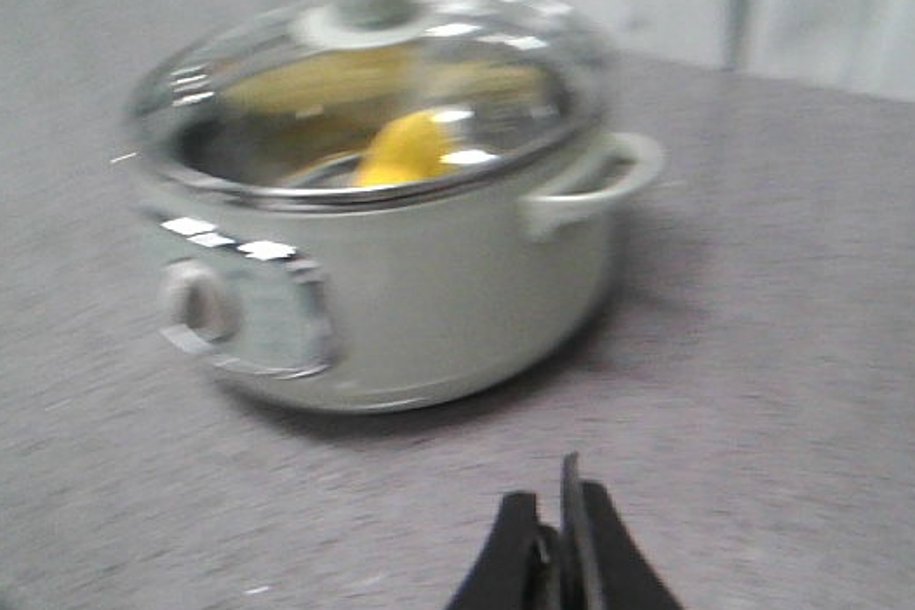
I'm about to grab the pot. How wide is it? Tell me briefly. Close to 255mm.
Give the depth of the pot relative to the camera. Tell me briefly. It's about 356mm away.
